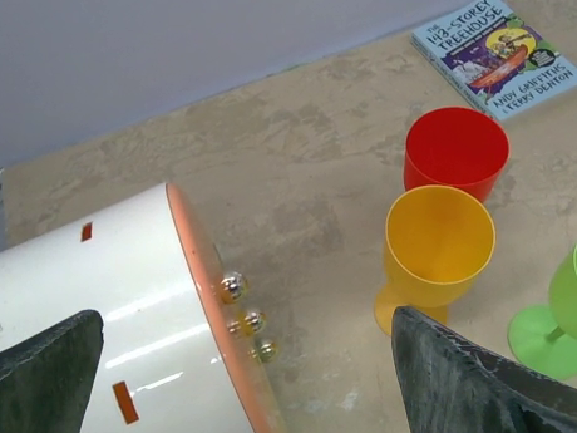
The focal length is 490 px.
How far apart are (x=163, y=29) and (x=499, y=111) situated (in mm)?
430

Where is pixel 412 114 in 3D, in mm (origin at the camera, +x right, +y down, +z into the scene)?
(162, -133, 651)

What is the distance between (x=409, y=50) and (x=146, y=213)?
541mm

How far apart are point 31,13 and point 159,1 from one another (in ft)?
0.467

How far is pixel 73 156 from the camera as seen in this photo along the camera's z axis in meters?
0.666

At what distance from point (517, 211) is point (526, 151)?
9.0 cm

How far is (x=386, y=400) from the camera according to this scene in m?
0.466

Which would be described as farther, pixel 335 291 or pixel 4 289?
pixel 335 291

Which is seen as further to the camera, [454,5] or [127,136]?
[454,5]

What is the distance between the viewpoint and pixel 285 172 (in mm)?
620

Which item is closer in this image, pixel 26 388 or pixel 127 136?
pixel 26 388

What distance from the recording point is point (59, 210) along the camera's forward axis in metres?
0.619

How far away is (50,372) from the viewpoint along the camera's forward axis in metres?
0.109

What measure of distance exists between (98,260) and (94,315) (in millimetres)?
153

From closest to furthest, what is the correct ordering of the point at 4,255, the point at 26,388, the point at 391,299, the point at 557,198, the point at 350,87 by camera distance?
the point at 26,388
the point at 4,255
the point at 391,299
the point at 557,198
the point at 350,87

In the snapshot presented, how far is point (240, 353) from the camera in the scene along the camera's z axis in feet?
0.931

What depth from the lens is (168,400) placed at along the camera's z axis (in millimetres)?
249

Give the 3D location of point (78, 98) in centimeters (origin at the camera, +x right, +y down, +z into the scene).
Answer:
(-27.7, -15.5, 63.7)

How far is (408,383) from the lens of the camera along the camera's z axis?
0.434 ft

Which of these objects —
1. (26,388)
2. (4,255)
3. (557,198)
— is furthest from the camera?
(557,198)

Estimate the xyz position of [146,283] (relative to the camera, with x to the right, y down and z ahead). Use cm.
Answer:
(-8.0, 3.7, 27.0)

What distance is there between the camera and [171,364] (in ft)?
0.827

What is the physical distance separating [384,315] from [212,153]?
306 mm
